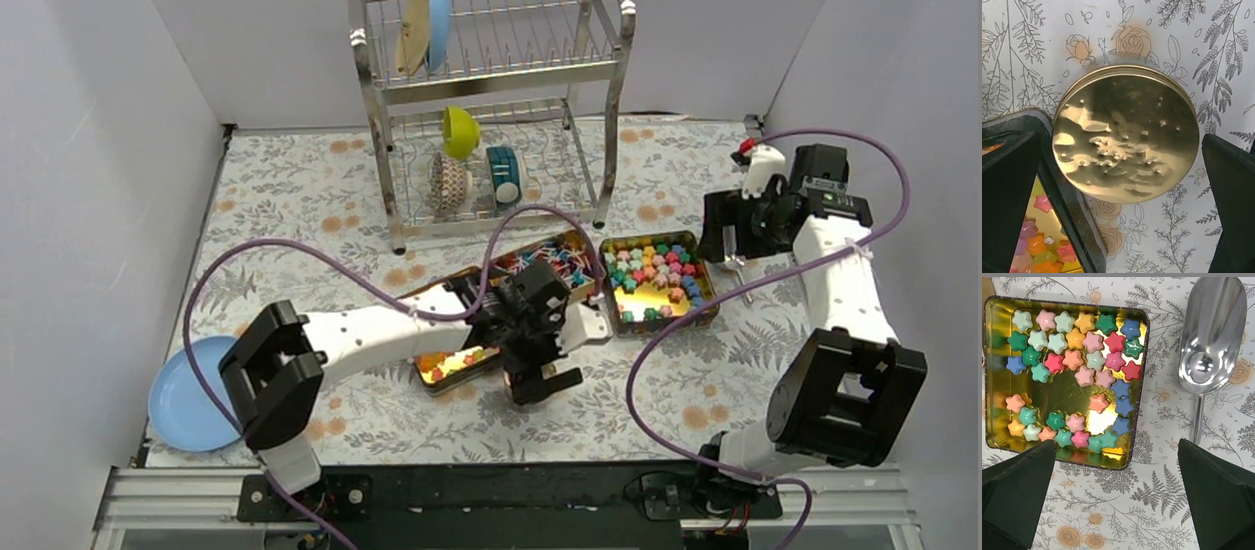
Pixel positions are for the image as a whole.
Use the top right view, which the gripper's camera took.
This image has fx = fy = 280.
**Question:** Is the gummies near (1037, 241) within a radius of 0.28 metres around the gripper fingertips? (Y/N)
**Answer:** Y

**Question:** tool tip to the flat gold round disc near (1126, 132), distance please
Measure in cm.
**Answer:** 0.5 centimetres

